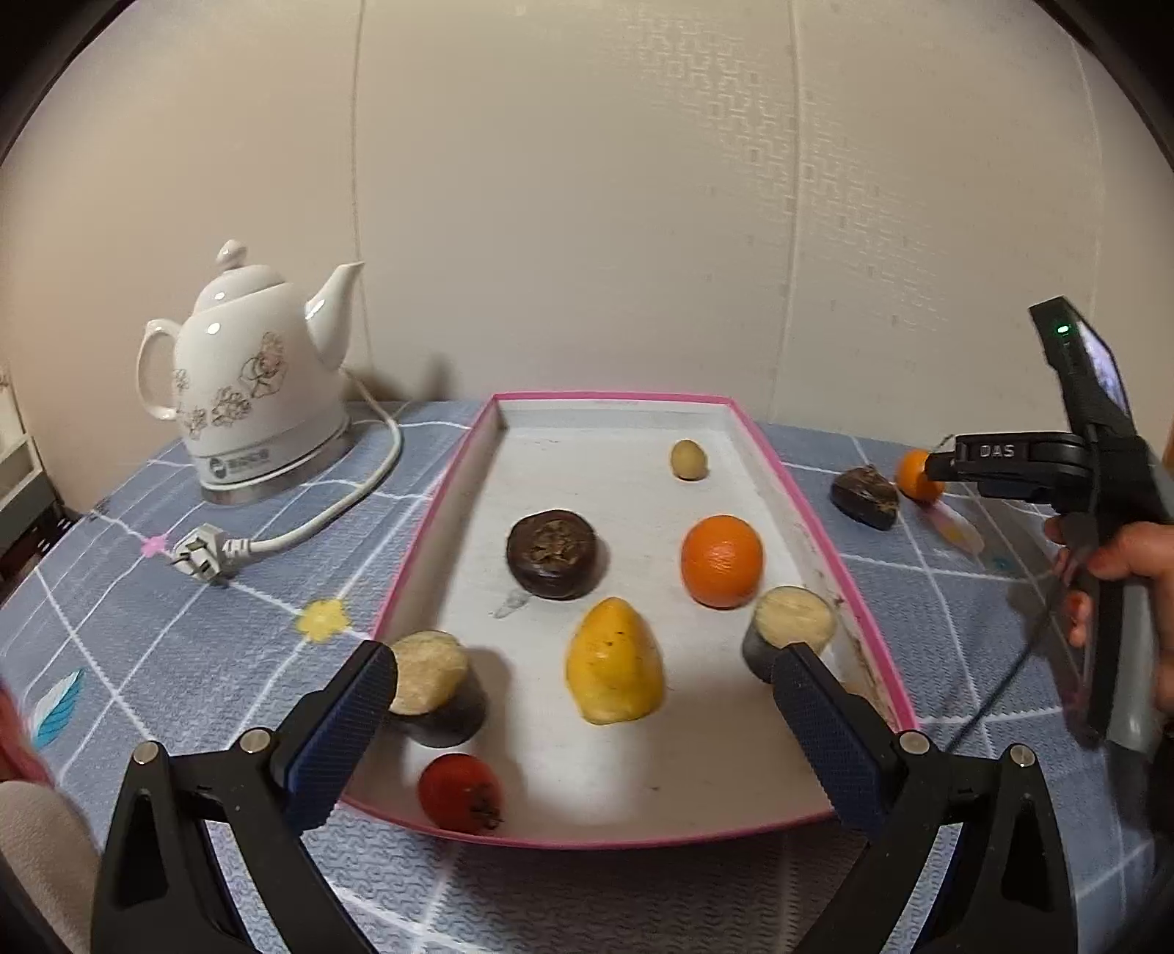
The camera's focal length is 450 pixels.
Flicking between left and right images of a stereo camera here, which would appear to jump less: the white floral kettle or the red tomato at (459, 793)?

the white floral kettle

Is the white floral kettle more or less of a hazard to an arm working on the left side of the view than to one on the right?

more

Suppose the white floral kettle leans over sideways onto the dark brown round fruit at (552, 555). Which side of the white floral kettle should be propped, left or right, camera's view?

right

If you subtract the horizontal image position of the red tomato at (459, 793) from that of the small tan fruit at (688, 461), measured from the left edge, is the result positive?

yes

